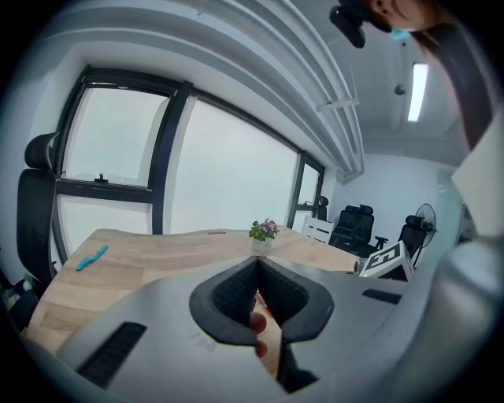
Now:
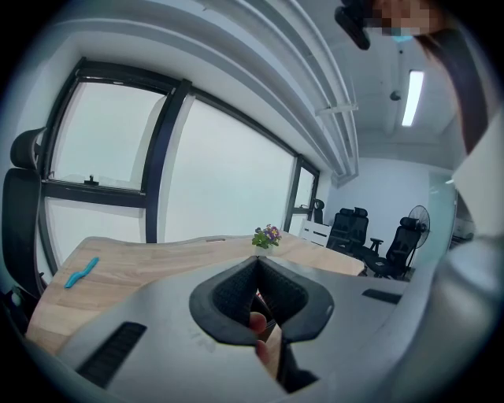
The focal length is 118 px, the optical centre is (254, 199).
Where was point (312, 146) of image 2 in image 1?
[315, 142]
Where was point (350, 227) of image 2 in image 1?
[355, 224]
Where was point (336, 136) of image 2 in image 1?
[339, 132]
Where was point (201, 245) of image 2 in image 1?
[203, 237]
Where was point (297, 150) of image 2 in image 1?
[300, 147]
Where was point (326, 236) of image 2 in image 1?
[328, 233]
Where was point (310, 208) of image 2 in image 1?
[315, 205]
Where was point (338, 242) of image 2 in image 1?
[341, 240]
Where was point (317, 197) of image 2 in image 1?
[322, 194]
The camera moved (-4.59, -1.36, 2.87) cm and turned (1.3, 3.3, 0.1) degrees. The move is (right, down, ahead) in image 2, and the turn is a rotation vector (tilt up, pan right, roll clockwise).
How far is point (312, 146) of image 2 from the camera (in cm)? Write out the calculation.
In image 1: (315, 142)
Lens distortion: too large to triangulate
Estimated depth: about 138.7 cm
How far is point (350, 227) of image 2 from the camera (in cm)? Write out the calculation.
In image 1: (355, 224)
Lens distortion: too large to triangulate
Estimated depth: about 203.2 cm
